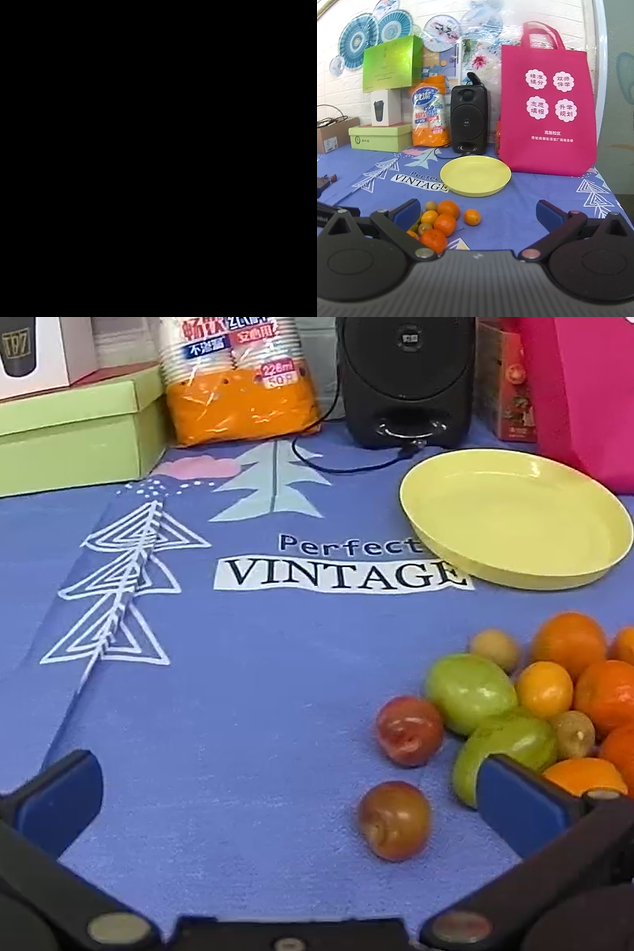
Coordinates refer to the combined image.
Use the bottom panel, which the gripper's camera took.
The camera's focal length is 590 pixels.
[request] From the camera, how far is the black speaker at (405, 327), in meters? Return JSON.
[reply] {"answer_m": 0.473}
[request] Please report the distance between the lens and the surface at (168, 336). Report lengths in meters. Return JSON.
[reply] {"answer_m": 0.508}
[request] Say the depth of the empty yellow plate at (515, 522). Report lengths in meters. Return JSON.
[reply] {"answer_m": 0.438}
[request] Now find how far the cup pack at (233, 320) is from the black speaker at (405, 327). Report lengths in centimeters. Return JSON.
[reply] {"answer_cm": 16.7}
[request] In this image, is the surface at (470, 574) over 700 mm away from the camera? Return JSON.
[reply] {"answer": false}
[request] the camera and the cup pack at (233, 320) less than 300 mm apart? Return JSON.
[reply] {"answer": false}
